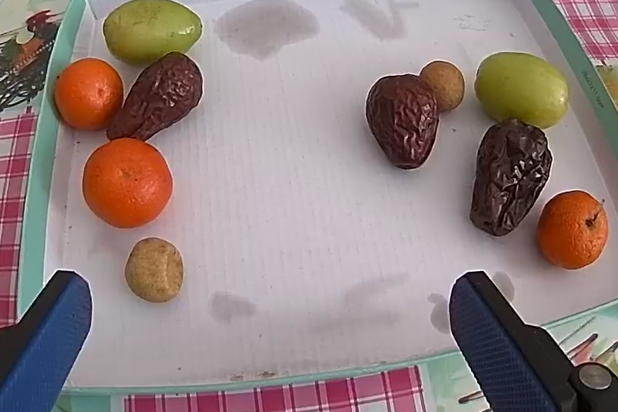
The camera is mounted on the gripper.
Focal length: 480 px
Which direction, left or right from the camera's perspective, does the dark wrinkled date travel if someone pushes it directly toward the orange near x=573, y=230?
right
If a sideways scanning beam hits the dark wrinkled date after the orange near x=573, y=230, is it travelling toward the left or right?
left
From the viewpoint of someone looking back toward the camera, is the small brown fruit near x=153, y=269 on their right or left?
right
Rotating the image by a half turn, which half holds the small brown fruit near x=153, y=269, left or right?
right
